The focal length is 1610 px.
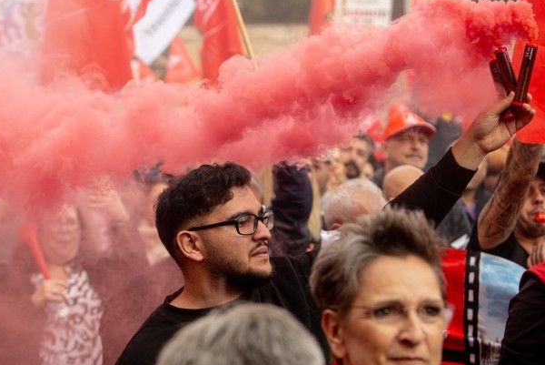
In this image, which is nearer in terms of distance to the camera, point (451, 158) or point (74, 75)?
point (451, 158)

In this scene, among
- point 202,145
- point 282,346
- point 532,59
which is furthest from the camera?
point 202,145

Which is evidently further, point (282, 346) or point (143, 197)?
point (143, 197)

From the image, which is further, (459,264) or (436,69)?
(459,264)

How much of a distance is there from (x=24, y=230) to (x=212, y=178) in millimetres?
3228

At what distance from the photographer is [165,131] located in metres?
7.70

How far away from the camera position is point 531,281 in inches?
241

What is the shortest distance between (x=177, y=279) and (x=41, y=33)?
2.24m

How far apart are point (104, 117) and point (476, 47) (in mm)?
2423

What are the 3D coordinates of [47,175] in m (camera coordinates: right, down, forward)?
(-1.08, -0.03, 7.77)

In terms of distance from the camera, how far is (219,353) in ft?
10.5

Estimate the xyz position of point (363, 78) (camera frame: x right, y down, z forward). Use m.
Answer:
(0.36, -0.41, 6.43)

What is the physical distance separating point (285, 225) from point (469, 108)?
3554 mm

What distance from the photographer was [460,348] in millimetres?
7491

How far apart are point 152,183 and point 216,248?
4.53 meters

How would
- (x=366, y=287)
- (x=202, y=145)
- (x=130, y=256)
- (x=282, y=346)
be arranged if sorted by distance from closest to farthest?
(x=282, y=346)
(x=366, y=287)
(x=202, y=145)
(x=130, y=256)

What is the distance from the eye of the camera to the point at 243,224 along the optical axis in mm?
6293

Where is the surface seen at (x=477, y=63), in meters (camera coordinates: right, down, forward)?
(0.79, -0.46, 6.18)

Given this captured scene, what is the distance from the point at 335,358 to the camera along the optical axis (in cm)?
450

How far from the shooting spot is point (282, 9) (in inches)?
2200

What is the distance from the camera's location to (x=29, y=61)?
965 cm

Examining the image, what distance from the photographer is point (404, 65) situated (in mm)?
6313

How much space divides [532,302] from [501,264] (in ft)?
5.35
